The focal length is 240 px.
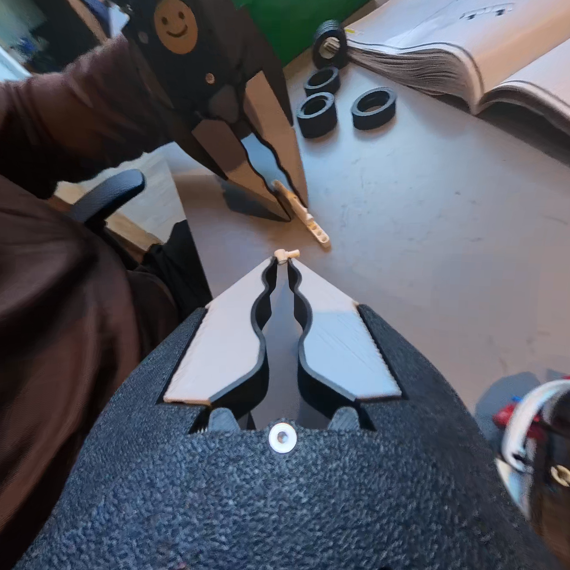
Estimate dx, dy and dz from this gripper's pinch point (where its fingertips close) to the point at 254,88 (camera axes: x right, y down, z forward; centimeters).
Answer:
(-2.1, -12.7, 1.9)

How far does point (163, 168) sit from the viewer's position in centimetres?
190.3

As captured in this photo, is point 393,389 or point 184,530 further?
point 393,389

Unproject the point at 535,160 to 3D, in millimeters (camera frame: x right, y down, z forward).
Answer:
(175, -87, 167)

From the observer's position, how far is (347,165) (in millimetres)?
232

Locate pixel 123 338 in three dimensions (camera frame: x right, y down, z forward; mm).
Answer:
(-169, 56, 251)

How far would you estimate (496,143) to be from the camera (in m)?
0.184

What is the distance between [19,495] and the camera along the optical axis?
0.553 ft

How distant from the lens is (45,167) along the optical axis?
0.308m

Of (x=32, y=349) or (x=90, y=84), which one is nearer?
(x=32, y=349)

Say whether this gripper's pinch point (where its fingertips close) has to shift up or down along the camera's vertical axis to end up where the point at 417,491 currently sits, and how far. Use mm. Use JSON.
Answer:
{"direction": "down", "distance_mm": 52}

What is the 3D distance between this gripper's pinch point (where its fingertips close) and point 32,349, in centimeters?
22.7

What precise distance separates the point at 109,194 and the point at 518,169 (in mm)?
589

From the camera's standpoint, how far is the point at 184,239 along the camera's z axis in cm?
42.9

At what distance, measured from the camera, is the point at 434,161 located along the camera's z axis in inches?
7.78

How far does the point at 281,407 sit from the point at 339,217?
0.157 meters

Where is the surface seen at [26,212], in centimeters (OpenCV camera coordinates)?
(-27.7, -7.8, 25.7)

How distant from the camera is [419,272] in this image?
0.164m

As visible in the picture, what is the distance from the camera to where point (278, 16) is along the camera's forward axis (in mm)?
318

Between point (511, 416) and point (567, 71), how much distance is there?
8.83 inches

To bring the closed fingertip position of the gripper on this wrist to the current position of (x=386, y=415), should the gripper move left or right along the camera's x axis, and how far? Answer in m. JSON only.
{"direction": "right", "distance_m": 0.026}

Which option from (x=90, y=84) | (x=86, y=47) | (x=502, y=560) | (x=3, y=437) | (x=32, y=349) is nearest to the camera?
(x=502, y=560)

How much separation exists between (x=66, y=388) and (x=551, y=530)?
299 millimetres

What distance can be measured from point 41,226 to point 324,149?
316mm

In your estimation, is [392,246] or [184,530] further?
[392,246]

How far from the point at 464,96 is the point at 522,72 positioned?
35 millimetres

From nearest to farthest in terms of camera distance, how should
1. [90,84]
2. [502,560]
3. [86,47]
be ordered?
[502,560] < [90,84] < [86,47]
